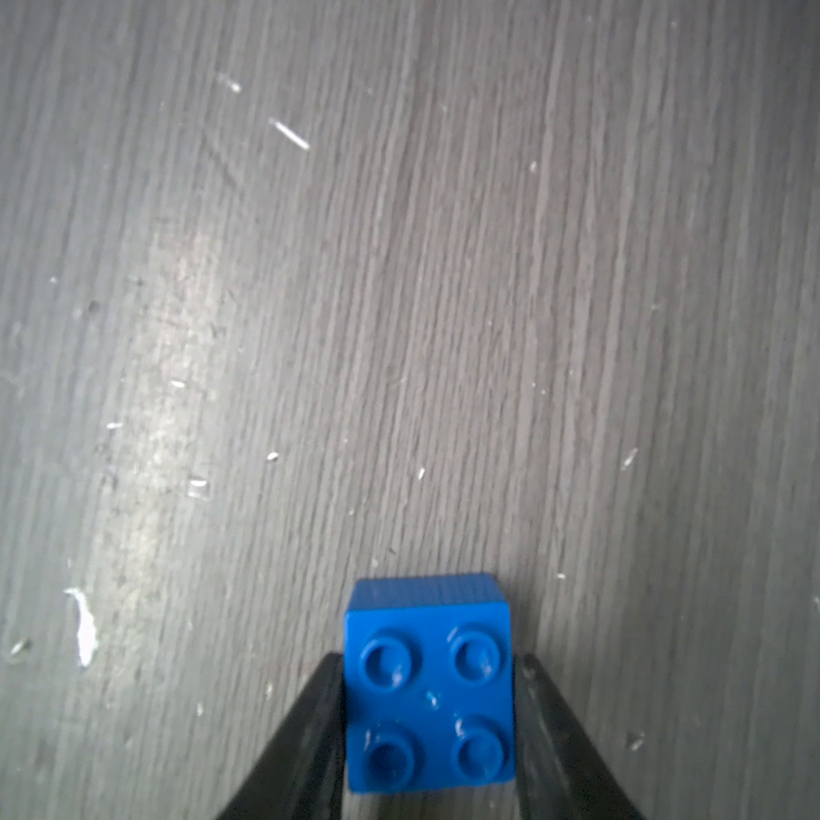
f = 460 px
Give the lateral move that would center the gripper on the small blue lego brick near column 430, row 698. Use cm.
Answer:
0.3 cm to the left to line up with the small blue lego brick near column 430, row 698.
